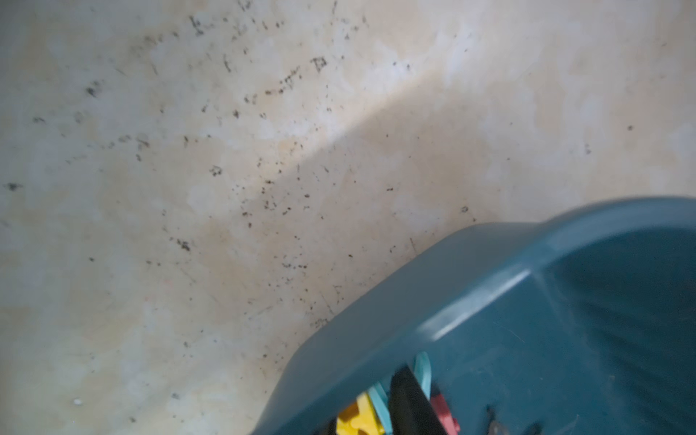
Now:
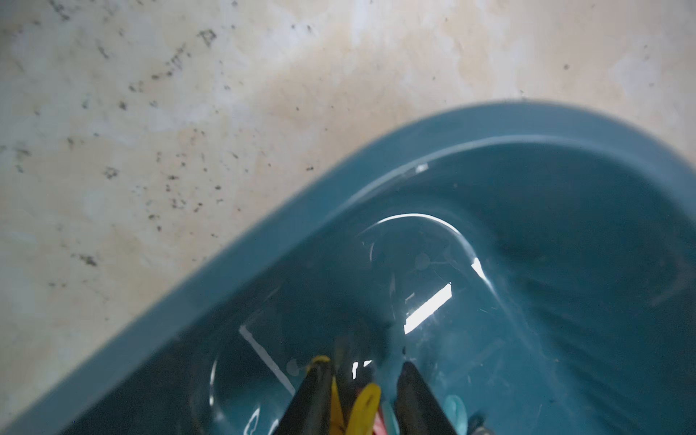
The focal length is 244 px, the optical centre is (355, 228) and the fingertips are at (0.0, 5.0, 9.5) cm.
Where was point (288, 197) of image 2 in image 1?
[367, 212]
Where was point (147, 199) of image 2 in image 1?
[244, 198]
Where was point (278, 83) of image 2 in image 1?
[374, 111]
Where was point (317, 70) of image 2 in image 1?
[409, 104]
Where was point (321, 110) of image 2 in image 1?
[408, 139]
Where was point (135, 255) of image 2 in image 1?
[225, 246]
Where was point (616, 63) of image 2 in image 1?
[676, 129]
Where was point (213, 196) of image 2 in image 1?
[301, 202]
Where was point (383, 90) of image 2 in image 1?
[465, 129]
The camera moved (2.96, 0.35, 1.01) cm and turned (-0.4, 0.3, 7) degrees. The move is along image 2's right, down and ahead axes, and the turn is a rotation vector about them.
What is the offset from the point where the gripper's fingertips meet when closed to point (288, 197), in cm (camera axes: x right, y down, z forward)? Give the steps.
Match in image 1: (367, 212)
Lens distortion: small
Corrected for the turn = (367, 212) rotated by (0.4, -0.3, -7) degrees = (364, 209)
Parallax in x = 364 - 288 = 76 px
Pixels from centre = 364 - 355 = 9 px
Depth = (focal length * move right - pixels from centre * move ahead) / parallax = (244 * 2.96 - 9 * 1.01) / 76 = (722.24 - 9.09) / 76 = 713.15 / 76 = 9.4 cm
Right of the camera = (x - centre x) * depth / focal length = (288 - 355) * 9.4 / 244 = -2.6 cm
Down from the camera = (y - centre y) * depth / focal length = (197 - 228) * 9.4 / 244 = -1.2 cm
From the fingertips = (right, down, depth) - fingertips = (-2.6, -1.2, 9.4) - (0.0, 5.0, 9.5) = (-2.6, -6.2, -0.1) cm
If I closed now, would that point be between the fingertips? no
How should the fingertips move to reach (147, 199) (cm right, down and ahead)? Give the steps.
Match in image 1: (244, 198)
Lens distortion: small
Corrected for the turn = (244, 198) rotated by (0.4, -0.3, -7) degrees = (239, 210)
Parallax in x = 239 - 147 = 92 px
Pixels from centre = 239 - 355 = -116 px
Depth = (focal length * move right - pixels from centre * move ahead) / parallax = (244 * 2.96 - (-116) * 1.01) / 92 = (722.24 - (-117.16)) / 92 = 839.4 / 92 = 9.1 cm
Right of the camera = (x - centre x) * depth / focal length = (147 - 355) * 9.1 / 244 = -7.8 cm
Down from the camera = (y - centre y) * depth / focal length = (199 - 228) * 9.1 / 244 = -1.1 cm
From the fingertips = (right, down, depth) - fingertips = (-7.8, -1.1, 9.1) - (0.0, 5.0, 9.5) = (-7.8, -6.1, -0.4) cm
If I closed now, would that point be between the fingertips? no
